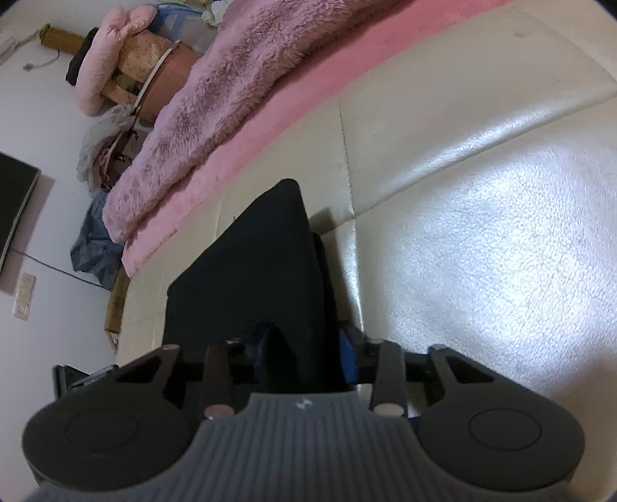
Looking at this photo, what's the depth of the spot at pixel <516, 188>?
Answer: The camera is 10.5 centimetres from the spot at pixel <516, 188>.
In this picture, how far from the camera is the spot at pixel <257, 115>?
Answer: The camera is 34.0 centimetres from the spot at pixel <257, 115>.
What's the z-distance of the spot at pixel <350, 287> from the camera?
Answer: 16.2 centimetres.
